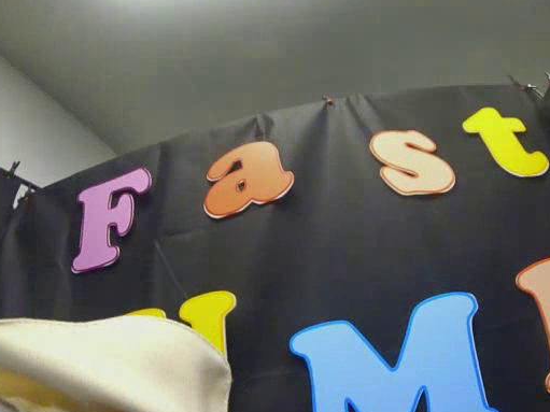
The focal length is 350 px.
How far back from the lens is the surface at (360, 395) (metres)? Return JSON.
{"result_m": 0.451}
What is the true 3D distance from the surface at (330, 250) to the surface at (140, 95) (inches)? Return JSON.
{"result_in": 79.3}
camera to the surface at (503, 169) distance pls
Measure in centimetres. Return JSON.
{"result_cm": 64.7}
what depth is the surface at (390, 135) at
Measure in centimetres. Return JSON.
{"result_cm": 78.2}
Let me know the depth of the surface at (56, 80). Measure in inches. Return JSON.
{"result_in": 72.2}
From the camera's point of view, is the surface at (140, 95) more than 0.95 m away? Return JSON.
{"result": true}
